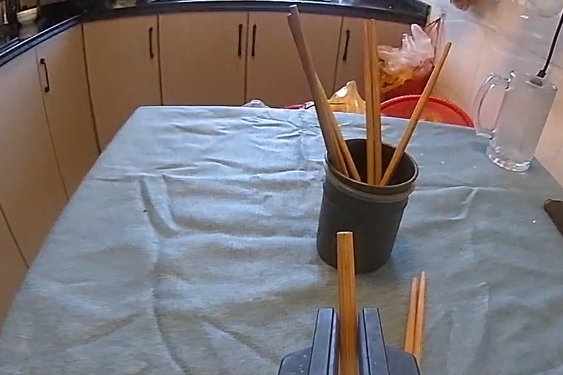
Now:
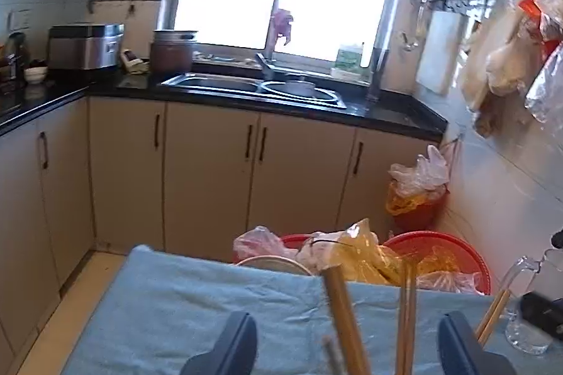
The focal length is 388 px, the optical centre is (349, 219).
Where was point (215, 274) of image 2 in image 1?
[212, 112]
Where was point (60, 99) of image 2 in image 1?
[55, 27]
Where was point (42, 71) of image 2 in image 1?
[33, 12]
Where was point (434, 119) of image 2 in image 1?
[418, 6]
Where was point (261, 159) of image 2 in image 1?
[253, 54]
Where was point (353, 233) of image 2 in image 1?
[341, 94]
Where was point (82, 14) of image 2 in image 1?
out of view
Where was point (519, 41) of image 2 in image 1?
out of view
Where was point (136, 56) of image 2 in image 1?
out of view
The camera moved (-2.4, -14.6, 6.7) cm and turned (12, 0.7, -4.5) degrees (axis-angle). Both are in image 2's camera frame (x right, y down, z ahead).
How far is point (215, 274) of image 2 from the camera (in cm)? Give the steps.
Same point in image 1: (212, 112)
Lens distortion: too large to triangulate
Depth by eye ~ 54.2 cm
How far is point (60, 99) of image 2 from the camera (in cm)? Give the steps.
Same point in image 1: (55, 27)
Lens distortion: too large to triangulate
Depth by eye ~ 101.7 cm
